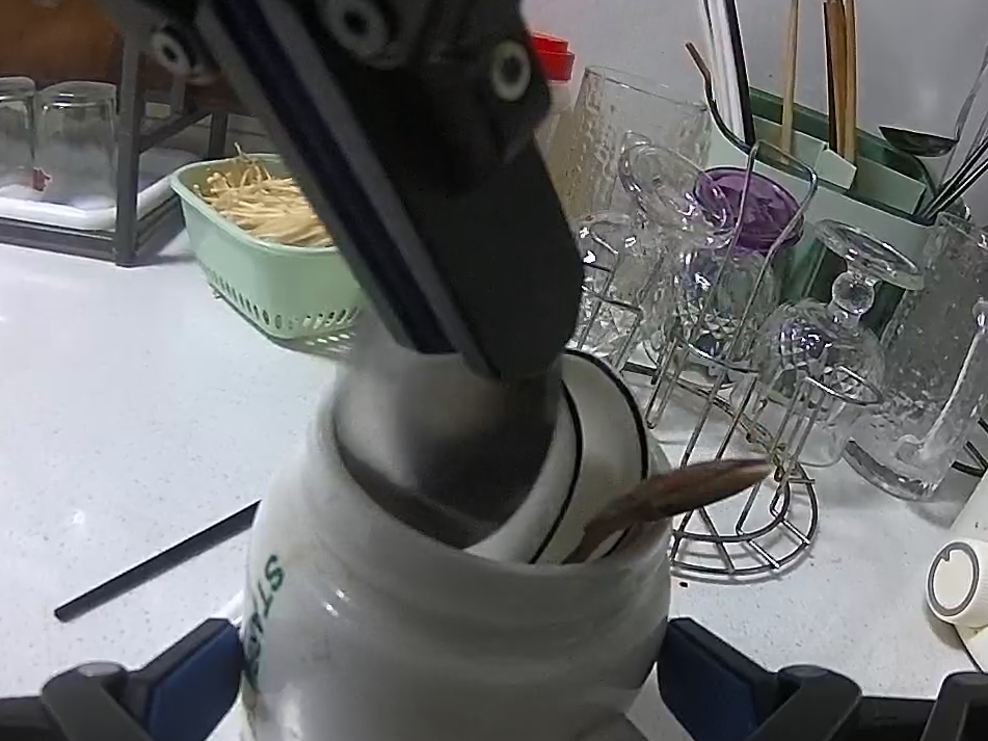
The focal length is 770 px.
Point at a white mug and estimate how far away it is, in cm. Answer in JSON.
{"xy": [424, 689], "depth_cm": 10.3}
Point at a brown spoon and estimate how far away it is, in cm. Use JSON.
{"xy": [690, 487], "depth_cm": 11.0}
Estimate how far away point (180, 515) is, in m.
0.274
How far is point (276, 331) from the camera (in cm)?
37.6
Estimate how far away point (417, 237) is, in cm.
6.3
